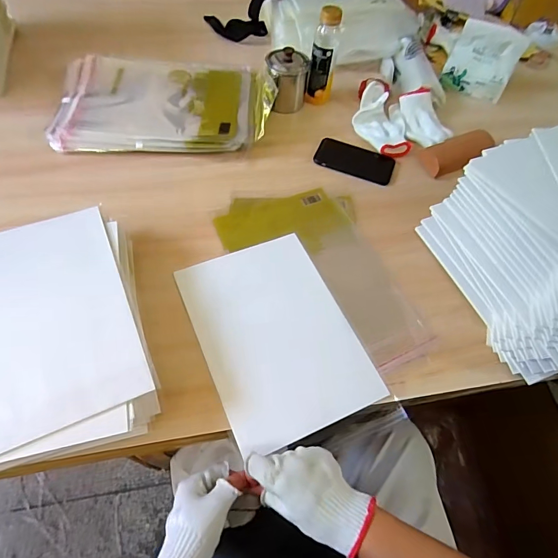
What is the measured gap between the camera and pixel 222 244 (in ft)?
2.04

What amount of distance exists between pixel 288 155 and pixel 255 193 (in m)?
0.11

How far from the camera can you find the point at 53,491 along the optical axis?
3.590ft

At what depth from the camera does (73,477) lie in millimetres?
1116

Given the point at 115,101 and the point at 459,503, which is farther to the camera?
the point at 459,503

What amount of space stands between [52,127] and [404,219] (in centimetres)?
64.8

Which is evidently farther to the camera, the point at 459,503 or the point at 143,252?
the point at 459,503

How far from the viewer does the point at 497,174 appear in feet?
1.70

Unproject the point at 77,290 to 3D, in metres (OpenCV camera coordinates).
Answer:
(-0.256, 0.014, 0.490)

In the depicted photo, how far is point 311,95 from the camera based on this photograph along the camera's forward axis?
811 mm

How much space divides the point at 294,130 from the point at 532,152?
42.5 cm

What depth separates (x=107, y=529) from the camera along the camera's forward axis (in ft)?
3.46

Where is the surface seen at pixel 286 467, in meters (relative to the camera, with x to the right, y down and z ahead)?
(0.008, 0.198, 0.406)

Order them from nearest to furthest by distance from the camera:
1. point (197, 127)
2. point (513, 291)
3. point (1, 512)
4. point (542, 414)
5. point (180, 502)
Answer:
point (180, 502), point (513, 291), point (197, 127), point (542, 414), point (1, 512)

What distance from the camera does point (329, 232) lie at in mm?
653

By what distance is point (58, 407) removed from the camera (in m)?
0.42

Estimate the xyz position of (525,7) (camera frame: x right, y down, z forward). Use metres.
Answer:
(0.665, -0.730, 1.040)

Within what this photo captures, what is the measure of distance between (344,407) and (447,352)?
0.17 metres

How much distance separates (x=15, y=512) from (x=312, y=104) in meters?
1.31

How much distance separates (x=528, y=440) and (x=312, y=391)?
2.324 feet

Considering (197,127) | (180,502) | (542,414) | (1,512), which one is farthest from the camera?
(1,512)

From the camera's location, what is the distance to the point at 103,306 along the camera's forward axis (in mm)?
482

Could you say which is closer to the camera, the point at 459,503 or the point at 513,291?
the point at 513,291
